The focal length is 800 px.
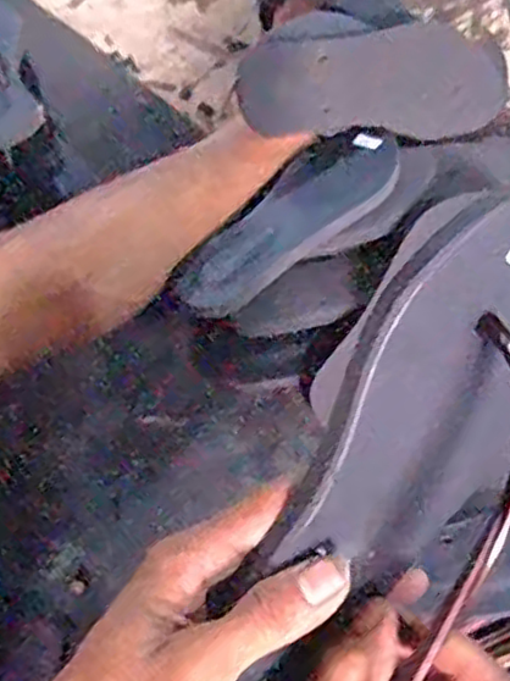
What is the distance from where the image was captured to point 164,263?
618mm

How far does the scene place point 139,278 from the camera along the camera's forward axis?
0.604m

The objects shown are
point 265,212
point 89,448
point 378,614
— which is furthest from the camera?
point 265,212

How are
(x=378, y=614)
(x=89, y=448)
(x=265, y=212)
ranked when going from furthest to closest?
(x=265, y=212)
(x=89, y=448)
(x=378, y=614)

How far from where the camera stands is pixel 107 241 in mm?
601

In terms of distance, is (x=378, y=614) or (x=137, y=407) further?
(x=137, y=407)

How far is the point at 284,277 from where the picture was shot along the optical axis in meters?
0.603

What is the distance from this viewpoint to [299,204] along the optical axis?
63.3 cm

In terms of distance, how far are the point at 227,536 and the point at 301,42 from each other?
50.7 cm

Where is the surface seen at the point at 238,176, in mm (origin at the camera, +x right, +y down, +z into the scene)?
(-12, -132, 667)

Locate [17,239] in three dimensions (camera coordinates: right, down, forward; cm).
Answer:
(-16.2, -6.8, 57.9)

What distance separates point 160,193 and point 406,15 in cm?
26.4

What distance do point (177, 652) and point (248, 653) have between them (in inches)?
0.93

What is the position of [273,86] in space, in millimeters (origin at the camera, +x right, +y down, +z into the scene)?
(18, -211, 687)

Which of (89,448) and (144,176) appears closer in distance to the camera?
(89,448)

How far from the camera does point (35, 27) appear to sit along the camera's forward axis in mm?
760

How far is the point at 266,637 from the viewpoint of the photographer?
0.880ft

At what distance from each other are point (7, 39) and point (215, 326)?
326 millimetres

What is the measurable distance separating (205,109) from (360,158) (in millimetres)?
194

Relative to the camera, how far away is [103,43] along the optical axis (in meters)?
0.819

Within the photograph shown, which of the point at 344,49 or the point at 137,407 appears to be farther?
the point at 344,49

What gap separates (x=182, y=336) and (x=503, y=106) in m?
0.364

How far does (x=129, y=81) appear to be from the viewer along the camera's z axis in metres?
0.789
